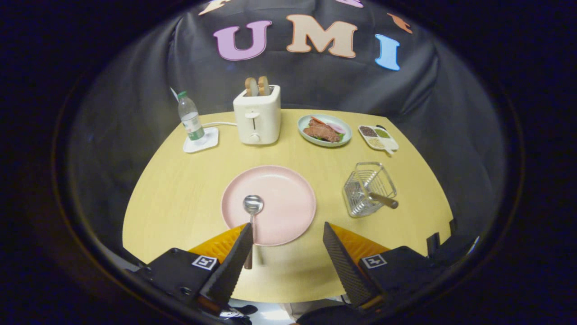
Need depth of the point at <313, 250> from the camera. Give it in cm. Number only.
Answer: 25.0
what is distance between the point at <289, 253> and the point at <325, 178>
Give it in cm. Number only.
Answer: 23.3
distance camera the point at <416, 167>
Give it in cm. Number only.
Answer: 43.3
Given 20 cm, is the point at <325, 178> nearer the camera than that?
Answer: no
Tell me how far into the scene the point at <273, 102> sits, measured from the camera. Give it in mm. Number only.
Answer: 351
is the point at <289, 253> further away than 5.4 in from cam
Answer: yes
